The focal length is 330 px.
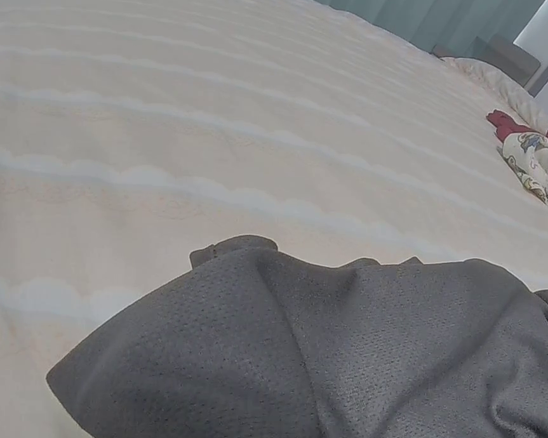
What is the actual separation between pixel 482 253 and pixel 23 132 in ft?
1.072

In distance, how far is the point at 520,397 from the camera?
0.138m

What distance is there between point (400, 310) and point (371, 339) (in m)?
0.026

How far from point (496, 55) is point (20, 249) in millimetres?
1988

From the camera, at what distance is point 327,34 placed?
2.014 ft

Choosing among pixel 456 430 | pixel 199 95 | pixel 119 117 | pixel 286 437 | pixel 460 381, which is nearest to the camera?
pixel 286 437

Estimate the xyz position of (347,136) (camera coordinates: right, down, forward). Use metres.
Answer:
(0.062, -0.072, 0.287)

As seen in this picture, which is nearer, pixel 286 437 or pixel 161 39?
pixel 286 437

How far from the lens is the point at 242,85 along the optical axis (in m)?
0.288

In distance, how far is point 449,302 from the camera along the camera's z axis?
163 millimetres

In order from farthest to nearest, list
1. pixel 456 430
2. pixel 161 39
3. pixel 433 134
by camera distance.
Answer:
1. pixel 433 134
2. pixel 161 39
3. pixel 456 430

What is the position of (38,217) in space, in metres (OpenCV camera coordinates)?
(-0.101, -0.006, 0.126)

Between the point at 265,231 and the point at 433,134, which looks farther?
the point at 433,134

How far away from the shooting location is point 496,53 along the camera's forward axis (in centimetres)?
144.7

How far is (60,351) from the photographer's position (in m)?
0.091

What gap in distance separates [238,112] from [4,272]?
0.189 m

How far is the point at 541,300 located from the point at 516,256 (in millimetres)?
74

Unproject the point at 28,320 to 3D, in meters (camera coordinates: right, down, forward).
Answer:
(-0.086, 0.031, 0.094)

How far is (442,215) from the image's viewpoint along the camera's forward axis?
25.6 cm

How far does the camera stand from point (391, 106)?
0.410 meters

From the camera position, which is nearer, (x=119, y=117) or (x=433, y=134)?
(x=119, y=117)

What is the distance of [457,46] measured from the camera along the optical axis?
1.563 meters

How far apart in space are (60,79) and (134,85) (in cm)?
5.5
